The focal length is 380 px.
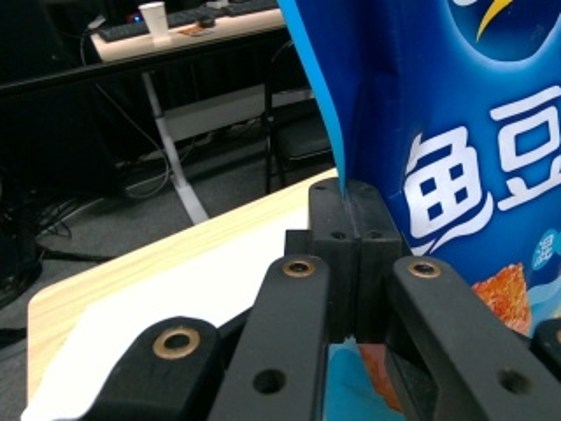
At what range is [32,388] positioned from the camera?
0.403 metres

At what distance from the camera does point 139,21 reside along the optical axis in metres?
1.412

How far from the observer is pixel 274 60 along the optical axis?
0.990 m

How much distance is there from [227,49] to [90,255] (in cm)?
101.1

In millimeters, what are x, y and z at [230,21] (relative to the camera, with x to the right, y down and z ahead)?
(-169, -649, 1327)

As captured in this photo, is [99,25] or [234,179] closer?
[99,25]

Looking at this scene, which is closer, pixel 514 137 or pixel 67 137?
pixel 514 137

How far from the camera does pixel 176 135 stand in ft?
5.817

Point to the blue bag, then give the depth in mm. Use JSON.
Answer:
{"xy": [505, 130], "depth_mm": 129}

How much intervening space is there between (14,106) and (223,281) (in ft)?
5.038

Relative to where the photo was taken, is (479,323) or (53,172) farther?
(53,172)

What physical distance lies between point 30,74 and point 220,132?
1.006 meters

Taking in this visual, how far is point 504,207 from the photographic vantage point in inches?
5.34

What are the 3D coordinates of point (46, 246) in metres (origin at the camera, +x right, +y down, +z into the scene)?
(-0.970, 0.150, 1.675)

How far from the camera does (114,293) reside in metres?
0.492

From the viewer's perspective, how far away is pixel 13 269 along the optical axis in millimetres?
1440

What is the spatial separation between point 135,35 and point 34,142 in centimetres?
70.6

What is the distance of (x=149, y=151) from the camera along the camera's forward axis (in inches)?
80.72
